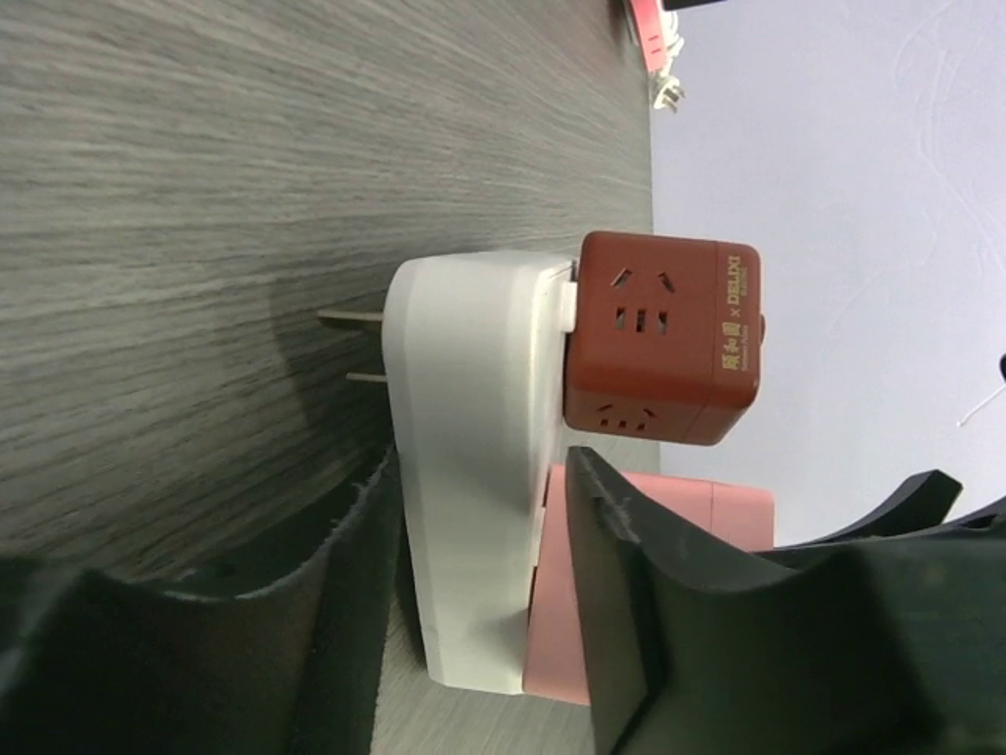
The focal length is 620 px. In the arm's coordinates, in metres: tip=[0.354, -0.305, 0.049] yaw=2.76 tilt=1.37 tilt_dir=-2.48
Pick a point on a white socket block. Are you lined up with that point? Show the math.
White socket block: at (473, 409)
Where the gripper would land if lowered vertically: (490, 456)
Gap right in the picture ≈ -0.024 m
Gap up in the picture ≈ 0.010 m
Picture right, in the arm's axes = (cos(yaw), sin(yaw)) = (cos(2.76), sin(2.76)) = (-0.928, 0.372)
Picture up, in the arm's axes = (-sin(yaw), cos(yaw)) = (-0.372, -0.928)
Move = gap right * picture right + gap up * picture up = -0.024 * (-0.928, 0.372) + 0.010 * (-0.372, -0.928) = (0.019, -0.018) m
Goal = tip + move = (0.354, -0.305) + (0.019, -0.018) = (0.373, -0.323) m
Length of the move = sqrt(0.019^2 + (-0.018)^2) = 0.026 m
Lined up (within 0.02 m)? 0.026 >= 0.02, so no
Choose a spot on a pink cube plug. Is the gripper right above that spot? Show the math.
Pink cube plug: at (726, 513)
Where the gripper would land if lowered vertically: (490, 456)
Gap right in the picture ≈ 0.038 m
Gap up in the picture ≈ -0.015 m
Picture right, in the arm's axes = (cos(yaw), sin(yaw)) = (cos(2.76), sin(2.76)) = (-0.928, 0.372)
Picture up, in the arm's axes = (-sin(yaw), cos(yaw)) = (-0.372, -0.928)
Move = gap right * picture right + gap up * picture up = 0.038 * (-0.928, 0.372) + (-0.015) * (-0.372, -0.928) = (-0.030, 0.028) m
Goal = tip + move = (0.354, -0.305) + (-0.030, 0.028) = (0.324, -0.277) m
Length of the move = sqrt((-0.030)^2 + 0.028^2) = 0.041 m
Lined up (within 0.02 m)? 0.041 >= 0.02, so no
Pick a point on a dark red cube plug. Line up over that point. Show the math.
Dark red cube plug: at (660, 337)
Where the gripper would land if lowered vertically: (490, 456)
Gap right in the picture ≈ 0.040 m
Gap up in the picture ≈ 0.034 m
Picture right, in the arm's axes = (cos(yaw), sin(yaw)) = (cos(2.76), sin(2.76)) = (-0.928, 0.372)
Picture up, in the arm's axes = (-sin(yaw), cos(yaw)) = (-0.372, -0.928)
Move = gap right * picture right + gap up * picture up = 0.040 * (-0.928, 0.372) + 0.034 * (-0.372, -0.928) = (-0.050, -0.017) m
Goal = tip + move = (0.354, -0.305) + (-0.050, -0.017) = (0.304, -0.322) m
Length of the move = sqrt((-0.050)^2 + (-0.017)^2) = 0.053 m
Lined up already (within 0.02 m)? 0.053 >= 0.02, so no
